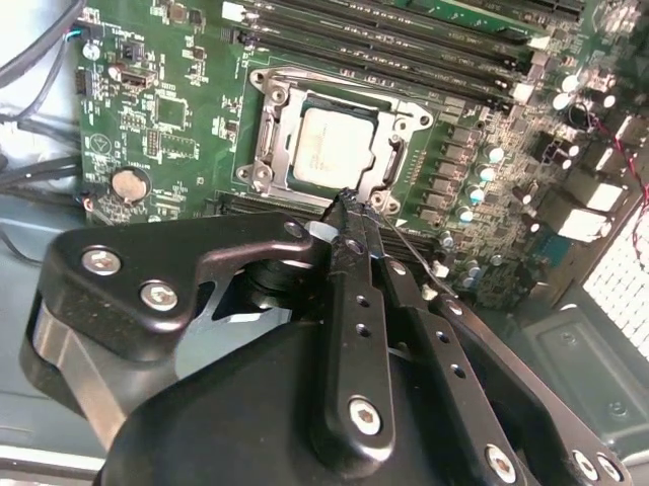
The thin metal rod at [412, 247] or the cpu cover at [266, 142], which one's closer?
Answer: In this photo, of the cpu cover at [266, 142] and the thin metal rod at [412, 247], the one closer to the camera is the cpu cover.
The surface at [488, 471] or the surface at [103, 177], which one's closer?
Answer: In this photo, of the surface at [103, 177] and the surface at [488, 471], the one closer to the camera is the surface at [488, 471].
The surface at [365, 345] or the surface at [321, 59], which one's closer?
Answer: In this photo, of the surface at [321, 59] and the surface at [365, 345], the one closer to the camera is the surface at [365, 345].
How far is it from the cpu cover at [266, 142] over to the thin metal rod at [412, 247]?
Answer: Measured point to point, the cpu cover at [266, 142] and the thin metal rod at [412, 247] are 11.4cm apart.
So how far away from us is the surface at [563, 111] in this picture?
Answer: Looking through the camera, the surface at [563, 111] is about 22.1cm away.
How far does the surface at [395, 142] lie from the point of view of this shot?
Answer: The surface at [395, 142] is at a depth of 22.9cm.
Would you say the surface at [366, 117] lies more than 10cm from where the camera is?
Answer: yes
